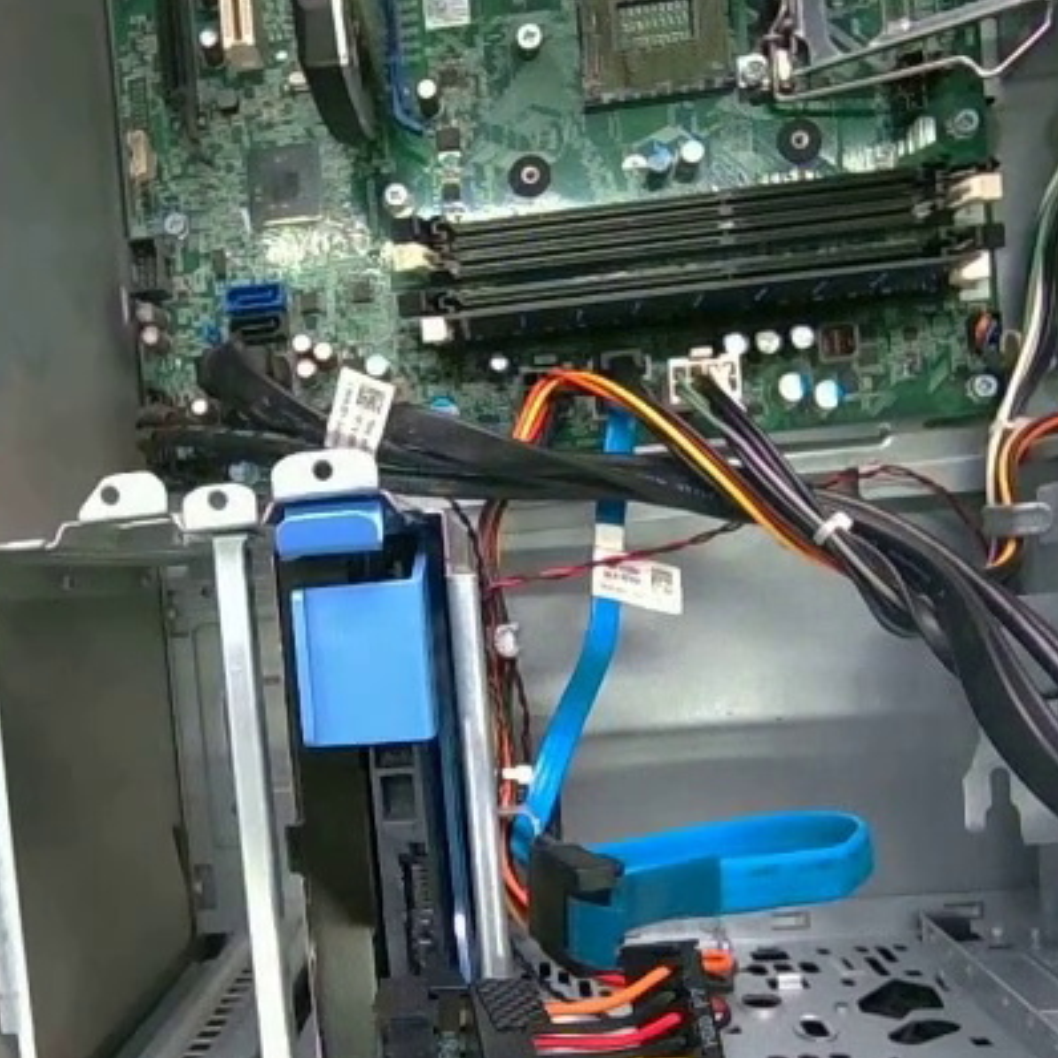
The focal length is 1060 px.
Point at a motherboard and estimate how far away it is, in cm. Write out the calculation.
Pixel: (453, 184)
Edges: (128, 202), (992, 202)
Apparent size = 992 - 128 = 864 px
Actual size ~ 24.1 cm
Depth = focal length * actual size / apparent size = 1060 * 24.1 / 864 = 29.6 cm
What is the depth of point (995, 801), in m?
0.257
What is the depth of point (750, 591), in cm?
31.8
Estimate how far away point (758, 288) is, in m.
0.280
